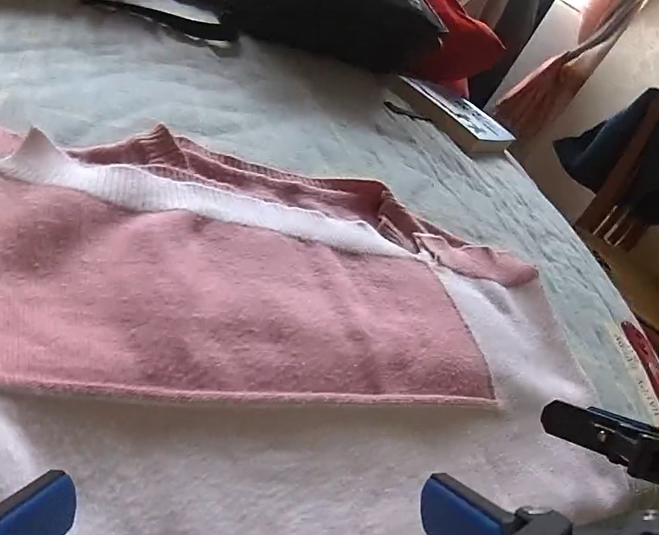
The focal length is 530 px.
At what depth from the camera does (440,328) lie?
325 millimetres

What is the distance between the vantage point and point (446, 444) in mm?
268

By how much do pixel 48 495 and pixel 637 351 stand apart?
0.731 metres

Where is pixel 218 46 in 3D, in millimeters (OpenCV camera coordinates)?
(-126, -276, 605)

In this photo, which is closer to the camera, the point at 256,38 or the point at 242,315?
the point at 242,315

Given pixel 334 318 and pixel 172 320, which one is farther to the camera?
pixel 334 318

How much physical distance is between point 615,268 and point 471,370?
4.060 feet

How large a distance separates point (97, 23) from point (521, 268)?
0.504m

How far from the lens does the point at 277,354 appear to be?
23.5 centimetres

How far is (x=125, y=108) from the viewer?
379mm

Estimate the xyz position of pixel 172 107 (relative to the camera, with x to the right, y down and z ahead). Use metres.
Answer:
(-0.123, -0.135, 0.411)

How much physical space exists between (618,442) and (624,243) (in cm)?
156.5

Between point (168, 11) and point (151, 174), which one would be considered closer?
point (151, 174)

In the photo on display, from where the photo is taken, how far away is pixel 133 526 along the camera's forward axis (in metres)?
0.154

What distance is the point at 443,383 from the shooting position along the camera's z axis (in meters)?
0.290

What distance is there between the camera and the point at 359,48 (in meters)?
0.783

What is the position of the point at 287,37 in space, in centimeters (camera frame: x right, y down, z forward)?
(-5.1, -33.8, 72.3)

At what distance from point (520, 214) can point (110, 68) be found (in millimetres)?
567

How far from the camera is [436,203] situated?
0.543 metres

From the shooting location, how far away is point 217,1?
2.379ft

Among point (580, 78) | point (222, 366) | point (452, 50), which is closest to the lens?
point (222, 366)

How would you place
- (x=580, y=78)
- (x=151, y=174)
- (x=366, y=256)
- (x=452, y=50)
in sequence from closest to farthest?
(x=151, y=174)
(x=366, y=256)
(x=452, y=50)
(x=580, y=78)

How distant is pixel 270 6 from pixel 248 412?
2.040 feet
